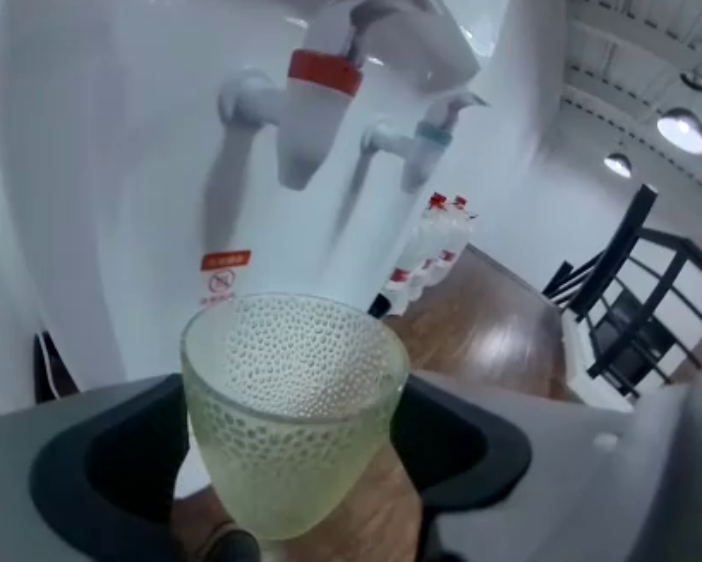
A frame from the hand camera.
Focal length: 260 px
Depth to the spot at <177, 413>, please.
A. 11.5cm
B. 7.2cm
B

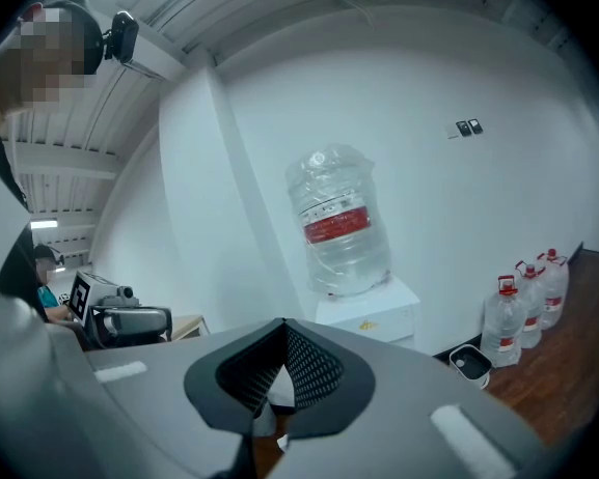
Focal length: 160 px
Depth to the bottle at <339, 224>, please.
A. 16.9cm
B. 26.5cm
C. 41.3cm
C

